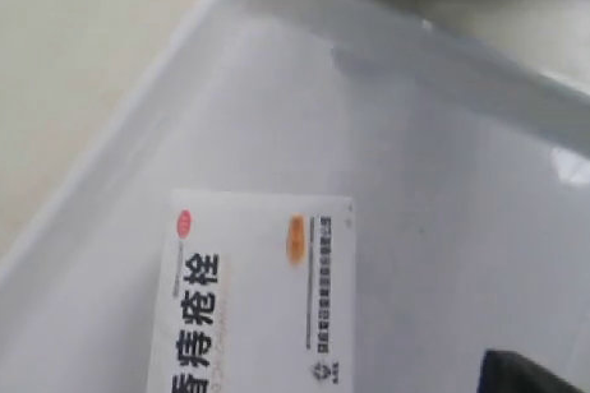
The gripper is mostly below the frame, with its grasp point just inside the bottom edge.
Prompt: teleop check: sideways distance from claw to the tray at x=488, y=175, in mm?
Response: About 93 mm right.

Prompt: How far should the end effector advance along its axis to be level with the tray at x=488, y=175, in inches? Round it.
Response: I'd say 5 in.

